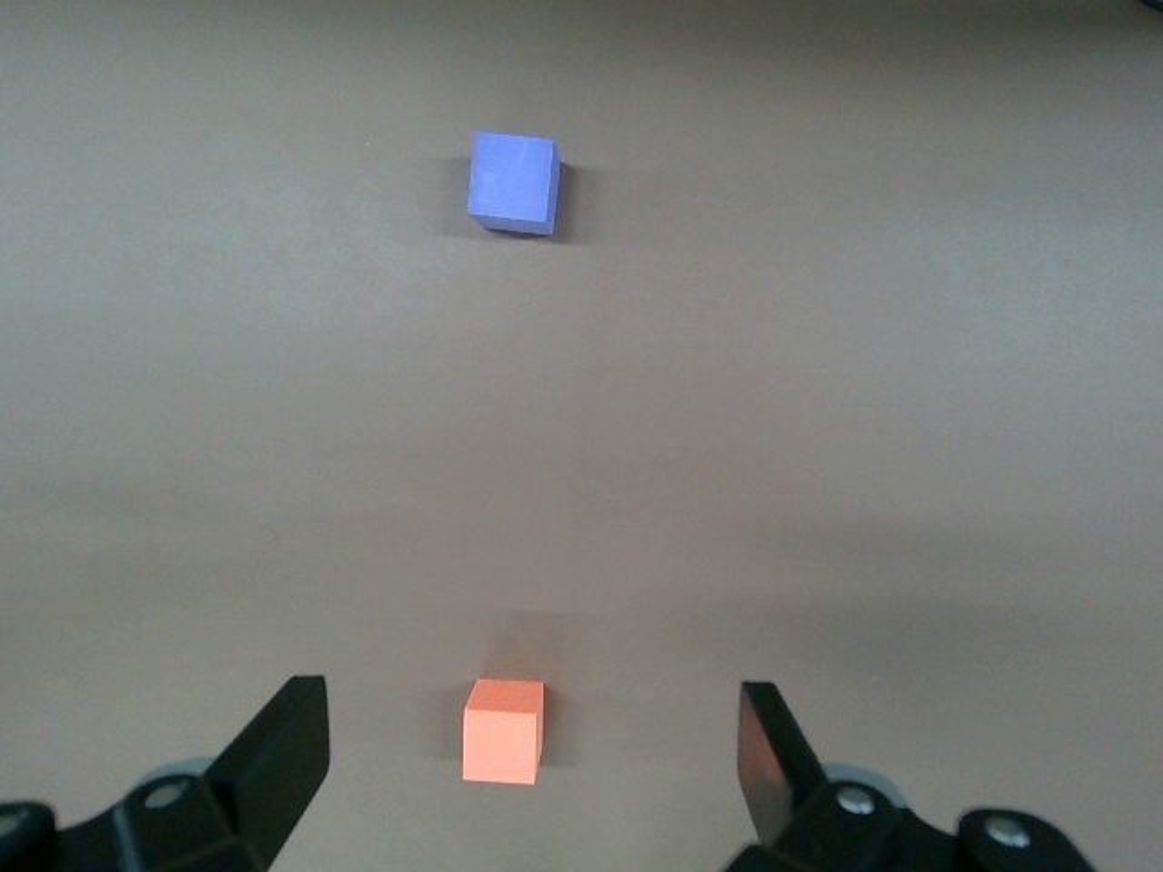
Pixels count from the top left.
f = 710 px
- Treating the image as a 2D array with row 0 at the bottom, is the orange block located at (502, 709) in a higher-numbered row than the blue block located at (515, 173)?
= no
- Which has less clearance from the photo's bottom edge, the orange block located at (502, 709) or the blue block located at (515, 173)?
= the orange block
